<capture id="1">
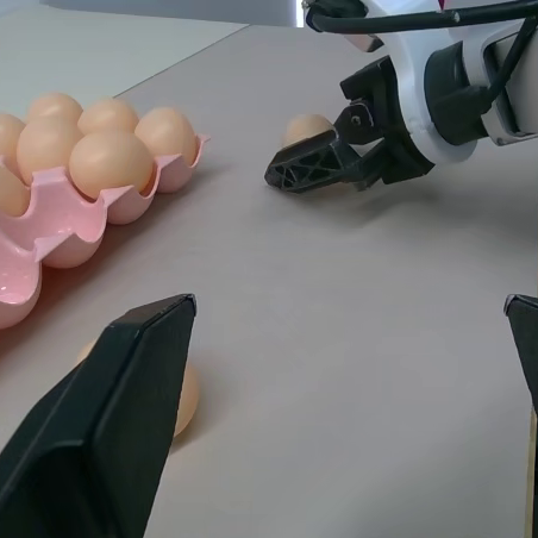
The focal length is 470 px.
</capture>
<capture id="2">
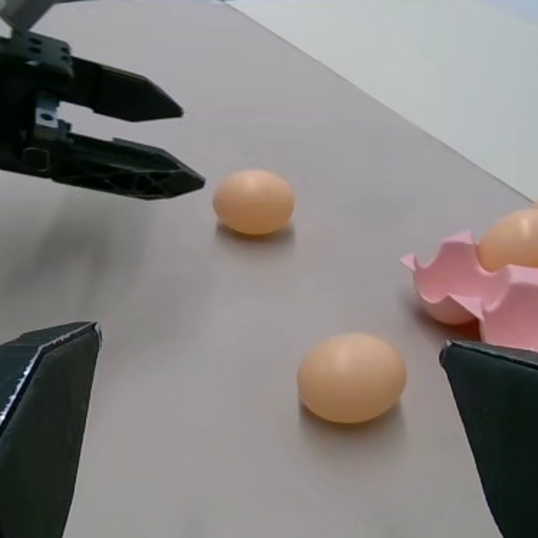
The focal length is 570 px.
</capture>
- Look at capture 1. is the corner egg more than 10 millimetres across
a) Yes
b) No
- a) Yes
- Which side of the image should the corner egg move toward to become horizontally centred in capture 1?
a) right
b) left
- a) right
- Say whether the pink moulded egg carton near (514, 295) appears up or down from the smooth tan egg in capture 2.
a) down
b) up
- b) up
